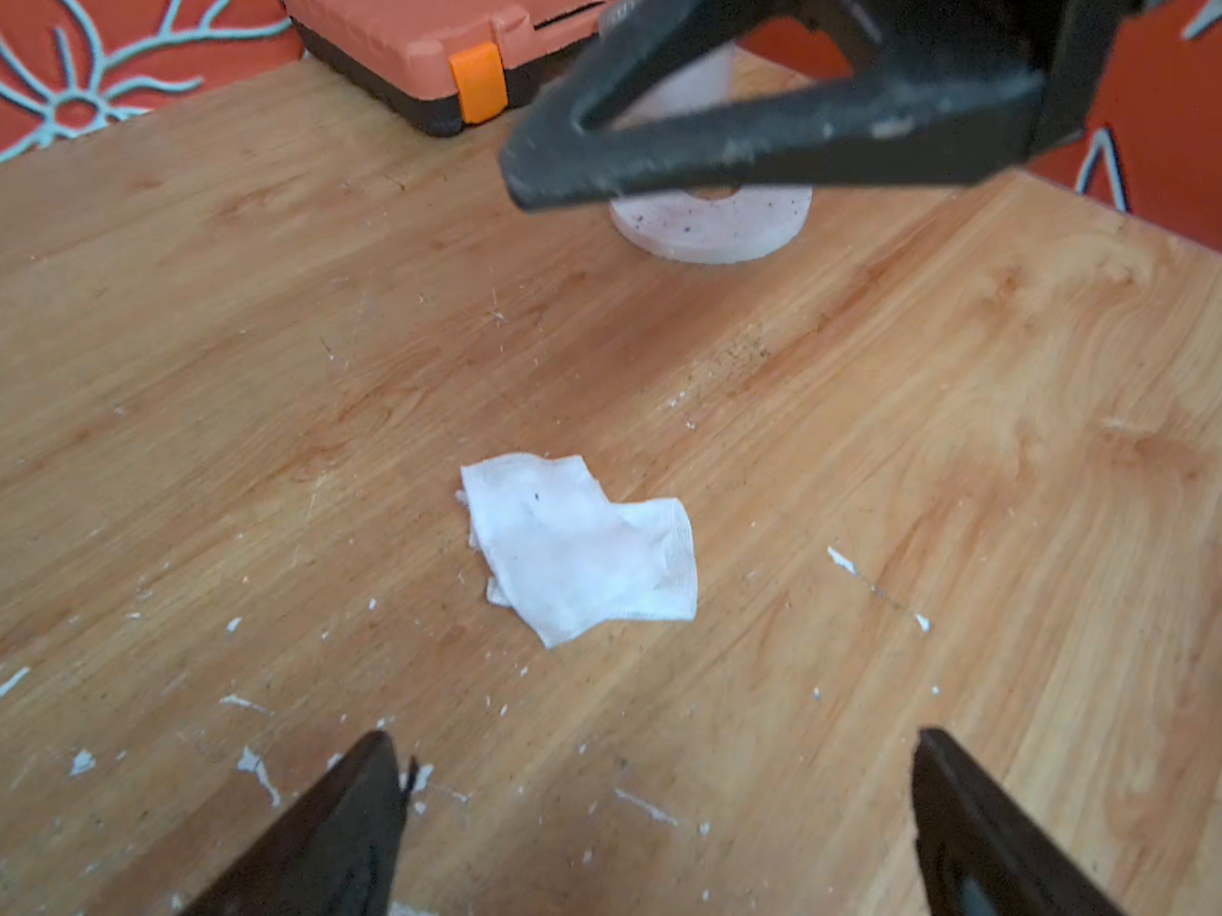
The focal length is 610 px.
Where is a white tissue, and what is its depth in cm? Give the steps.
Pixel: (589, 561)
Edge pixels: (486, 559), (687, 519)
Span in the image = √((687 - 486)² + (559 - 519)²) = 205 px
Real span ≈ 7.7 cm
Distance from the camera = focal length × real span / span in the image = 610 × 7.7 / 205 = 22.9 cm
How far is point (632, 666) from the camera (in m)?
0.21
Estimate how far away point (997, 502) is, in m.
0.25
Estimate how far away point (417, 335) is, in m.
0.30
